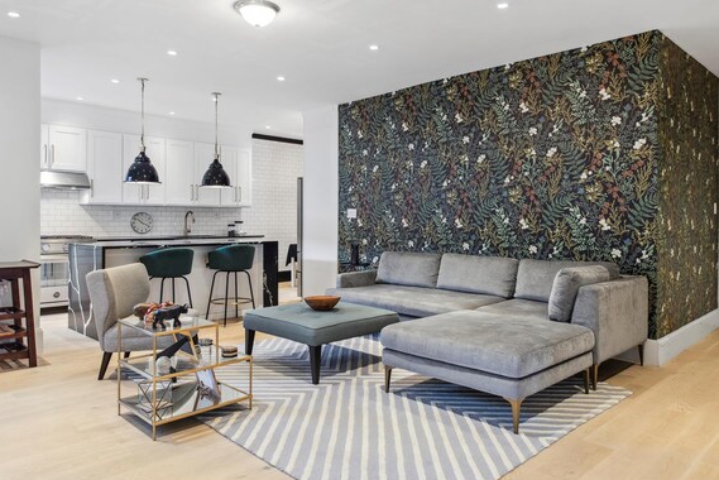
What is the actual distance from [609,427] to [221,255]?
4.12m

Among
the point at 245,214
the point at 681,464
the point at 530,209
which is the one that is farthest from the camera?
the point at 245,214

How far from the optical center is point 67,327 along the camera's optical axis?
5767mm

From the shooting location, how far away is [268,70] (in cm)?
543

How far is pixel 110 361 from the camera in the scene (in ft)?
14.2

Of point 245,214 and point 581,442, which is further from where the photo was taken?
point 245,214

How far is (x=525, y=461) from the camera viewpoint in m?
2.62

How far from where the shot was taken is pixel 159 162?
26.0 feet

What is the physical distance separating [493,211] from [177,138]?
5.15 metres

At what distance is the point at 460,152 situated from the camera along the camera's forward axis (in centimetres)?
557

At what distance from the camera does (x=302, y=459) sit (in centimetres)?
261

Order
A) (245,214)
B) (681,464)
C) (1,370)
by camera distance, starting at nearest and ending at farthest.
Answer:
(681,464) → (1,370) → (245,214)

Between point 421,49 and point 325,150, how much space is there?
2.69m

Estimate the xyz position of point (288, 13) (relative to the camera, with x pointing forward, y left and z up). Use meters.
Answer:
(3.93, 0.52, 1.68)

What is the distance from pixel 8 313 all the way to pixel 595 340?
434 centimetres

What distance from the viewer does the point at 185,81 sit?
19.4ft

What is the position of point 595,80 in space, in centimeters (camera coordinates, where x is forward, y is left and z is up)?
(453, -200, 135)

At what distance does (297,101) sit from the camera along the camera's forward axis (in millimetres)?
6879

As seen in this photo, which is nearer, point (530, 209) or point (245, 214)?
point (530, 209)

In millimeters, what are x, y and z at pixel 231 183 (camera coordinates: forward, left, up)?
(8814, 2103, 928)

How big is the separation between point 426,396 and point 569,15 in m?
2.91

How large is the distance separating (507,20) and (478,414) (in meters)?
2.85

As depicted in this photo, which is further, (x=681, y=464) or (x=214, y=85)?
(x=214, y=85)
